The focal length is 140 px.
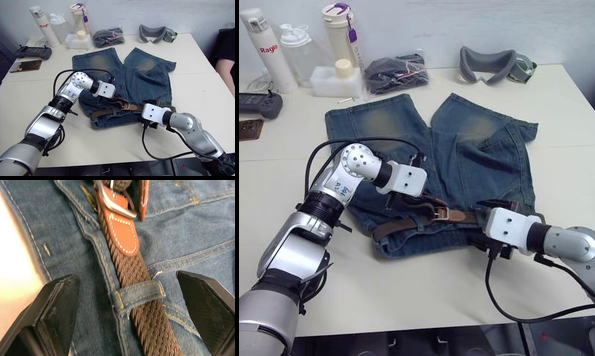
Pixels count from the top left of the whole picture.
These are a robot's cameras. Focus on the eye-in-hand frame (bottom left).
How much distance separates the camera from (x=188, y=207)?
6.96 inches

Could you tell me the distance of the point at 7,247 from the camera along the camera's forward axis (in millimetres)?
93

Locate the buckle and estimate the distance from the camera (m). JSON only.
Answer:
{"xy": [113, 203], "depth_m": 0.106}

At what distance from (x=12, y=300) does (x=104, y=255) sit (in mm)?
63

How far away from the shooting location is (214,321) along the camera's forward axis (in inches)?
2.58

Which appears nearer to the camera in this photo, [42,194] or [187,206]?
[42,194]

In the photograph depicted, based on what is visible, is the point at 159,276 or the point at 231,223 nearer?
the point at 159,276

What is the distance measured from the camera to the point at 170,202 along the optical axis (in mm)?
164

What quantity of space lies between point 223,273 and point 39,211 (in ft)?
0.675

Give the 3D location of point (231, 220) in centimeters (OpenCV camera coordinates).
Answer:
(16.9, -6.9, 21.0)

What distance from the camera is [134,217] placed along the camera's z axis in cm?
12.1

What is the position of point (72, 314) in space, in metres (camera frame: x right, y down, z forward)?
(-0.025, 0.027, 0.080)

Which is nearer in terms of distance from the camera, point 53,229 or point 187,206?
point 53,229

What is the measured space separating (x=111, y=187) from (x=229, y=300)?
0.109m

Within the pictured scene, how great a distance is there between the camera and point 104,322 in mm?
98

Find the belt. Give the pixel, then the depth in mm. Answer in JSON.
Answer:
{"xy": [135, 279], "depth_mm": 103}

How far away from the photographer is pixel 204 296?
0.072 metres

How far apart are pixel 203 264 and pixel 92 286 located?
13.1 centimetres

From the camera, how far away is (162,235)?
13.8 cm
